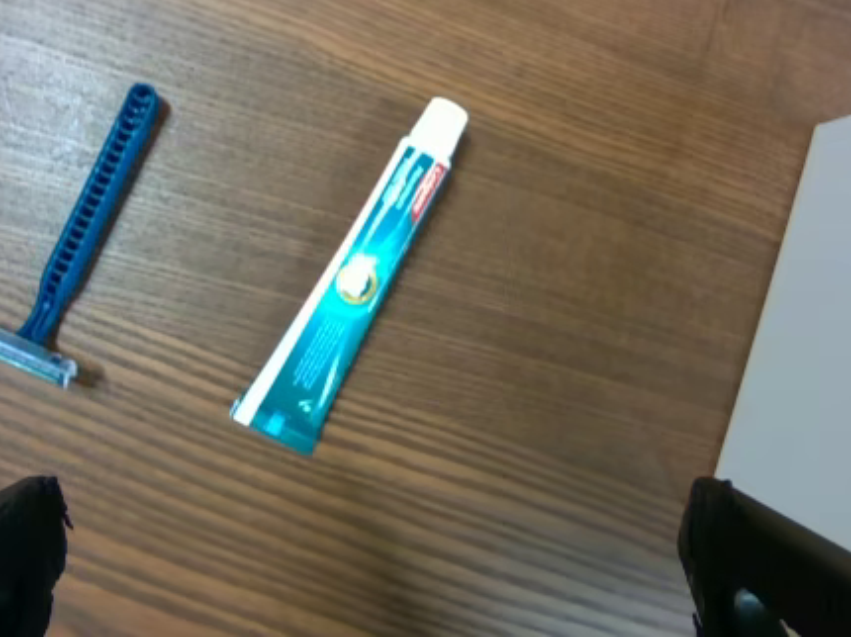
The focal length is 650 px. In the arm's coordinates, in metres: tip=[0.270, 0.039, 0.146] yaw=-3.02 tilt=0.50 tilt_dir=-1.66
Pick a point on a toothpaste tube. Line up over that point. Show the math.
Toothpaste tube: at (282, 408)
Where the gripper would land: (330, 382)
Gap right in the picture ≈ -0.018 m
Gap up in the picture ≈ -0.010 m
Picture right, in the arm's axes = (cos(yaw), sin(yaw)) = (cos(-3.02), sin(-3.02)) = (-0.993, -0.121)
Picture up, in the arm's axes = (-sin(yaw), cos(yaw)) = (0.121, -0.993)
Move = gap right × picture right + gap up × picture up = -0.018 × (-0.993, -0.121) + (-0.010) × (0.121, -0.993) = (0.017, 0.012) m
New position = tip + move = (0.270, 0.039) + (0.017, 0.012) = (0.287, 0.051) m
Distance to move = √(0.017² + 0.012²) = 0.021 m
Lined up before the move (within 0.02 m)? 0.021 ≥ 0.02, so no
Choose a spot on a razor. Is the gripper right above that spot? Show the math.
Razor: at (16, 349)
Where the gripper would land: (330, 382)
Gap right in the picture ≈ -0.110 m
Gap up in the picture ≈ 0.013 m
Picture right, in the arm's axes = (cos(yaw), sin(yaw)) = (cos(-3.02), sin(-3.02)) = (-0.993, -0.121)
Picture up, in the arm's axes = (-sin(yaw), cos(yaw)) = (0.121, -0.993)
Move = gap right × picture right + gap up × picture up = -0.110 × (-0.993, -0.121) + 0.013 × (0.121, -0.993) = (0.111, 0.000) m
New position = tip + move = (0.270, 0.039) + (0.111, 0.000) = (0.381, 0.039) m
Distance to move = √(0.111² + 0.000²) = 0.111 m
Lined up (within 0.02 m)? 0.111 ≥ 0.02, so no
